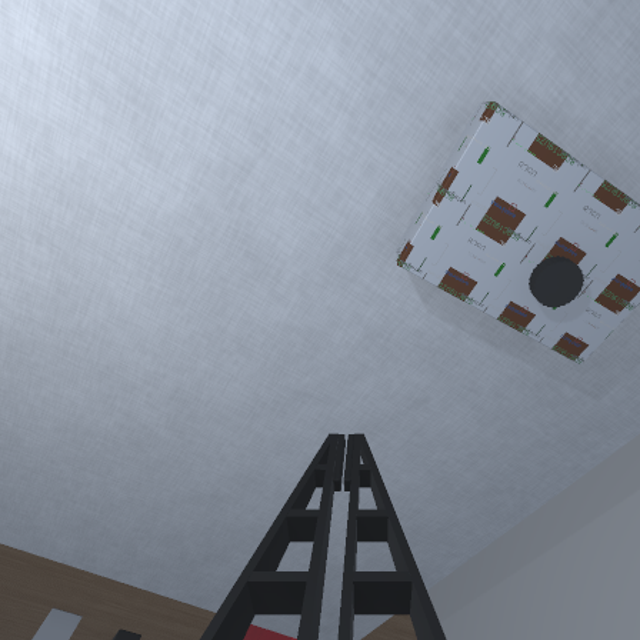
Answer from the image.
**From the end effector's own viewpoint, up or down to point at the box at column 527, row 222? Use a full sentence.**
In the wrist camera image, pointing straight at the box at column 527, row 222 requires the gripper to move up.

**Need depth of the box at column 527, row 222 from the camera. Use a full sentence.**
In camera coordinates, the box at column 527, row 222 has a depth of 12.5 inches.

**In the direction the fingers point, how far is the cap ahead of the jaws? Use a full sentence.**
Depth-wise, along the approach, the cap lies in front of the fingers by 7.8 inches.

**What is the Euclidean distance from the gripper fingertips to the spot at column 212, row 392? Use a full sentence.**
The gap from the gripper tips to the spot at column 212, row 392 is around 14.2 inches.

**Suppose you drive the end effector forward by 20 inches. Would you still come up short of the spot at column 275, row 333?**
no

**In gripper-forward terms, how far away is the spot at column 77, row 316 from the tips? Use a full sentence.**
The approach-axis offset between the TCP and the spot at column 77, row 316 is 10.6 inches.

